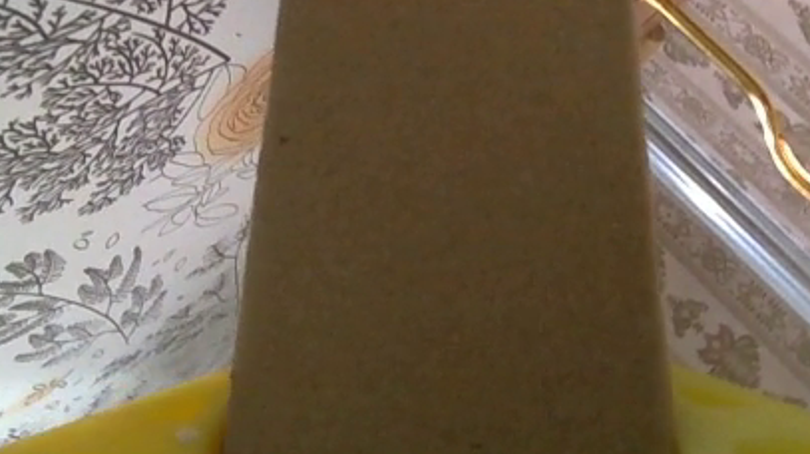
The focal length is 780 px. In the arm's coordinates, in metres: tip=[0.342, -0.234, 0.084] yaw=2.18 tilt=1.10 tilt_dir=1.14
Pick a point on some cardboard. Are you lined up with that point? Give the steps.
Cardboard: at (450, 425)
Going straight down, the gripper lands at: (91, 41)
Gap right in the picture ≈ 0.001 m
Gap up in the picture ≈ 0.026 m (as if seen from straight overhead; perspective puts the point's pixel below the landing spot)
Picture right, in the arm's axes = (cos(yaw), sin(yaw)) = (cos(2.18), sin(2.18)) = (-0.572, 0.820)
Picture up, in the arm's axes = (-sin(yaw), cos(yaw)) = (-0.820, -0.572)
Move = gap right × picture right + gap up × picture up = 0.001 × (-0.572, 0.820) + 0.026 × (-0.820, -0.572) = (-0.022, -0.014) m
New position = tip + move = (0.342, -0.234) + (-0.022, -0.014) = (0.320, -0.248) m
Length of the move = √((-0.022)² + (-0.014)²) = 0.026 m
Lined up (within 0.02 m)? 0.026 ≥ 0.02, so no
